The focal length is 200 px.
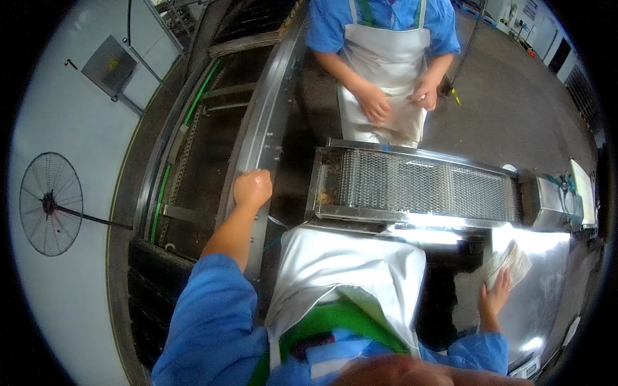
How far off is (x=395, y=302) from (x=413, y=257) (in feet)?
0.571

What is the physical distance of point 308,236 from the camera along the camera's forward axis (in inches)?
24.58

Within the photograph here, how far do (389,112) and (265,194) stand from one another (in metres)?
0.435

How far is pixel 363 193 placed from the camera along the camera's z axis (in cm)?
48.3

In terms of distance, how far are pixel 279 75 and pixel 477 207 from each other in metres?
0.741

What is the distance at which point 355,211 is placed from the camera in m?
0.477

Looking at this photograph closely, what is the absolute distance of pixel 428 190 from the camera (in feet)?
1.488

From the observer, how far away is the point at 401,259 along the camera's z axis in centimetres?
54.3

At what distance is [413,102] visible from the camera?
46.8 cm

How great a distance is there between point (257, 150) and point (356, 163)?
10.42 inches

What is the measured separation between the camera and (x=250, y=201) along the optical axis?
0.421 m

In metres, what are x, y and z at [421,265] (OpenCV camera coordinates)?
(0.370, 0.238, 0.541)

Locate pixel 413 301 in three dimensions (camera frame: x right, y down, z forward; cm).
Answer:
(30.5, 31.3, 45.0)

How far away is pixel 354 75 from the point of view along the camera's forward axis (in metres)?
0.522

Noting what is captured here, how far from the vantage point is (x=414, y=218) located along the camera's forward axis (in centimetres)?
44.9

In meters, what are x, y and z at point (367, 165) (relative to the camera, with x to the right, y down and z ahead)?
(0.157, -0.074, 0.505)
